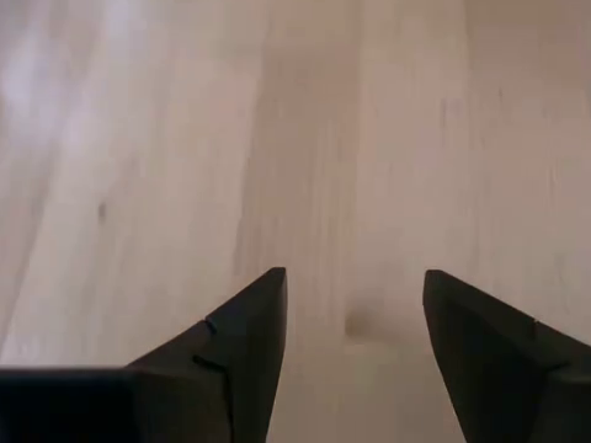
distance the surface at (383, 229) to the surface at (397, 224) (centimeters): 0.6
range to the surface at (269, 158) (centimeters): 17.3
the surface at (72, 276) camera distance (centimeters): 17.4
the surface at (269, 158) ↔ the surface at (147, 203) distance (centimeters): 5.7
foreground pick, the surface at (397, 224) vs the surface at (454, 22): surface at (397, 224)
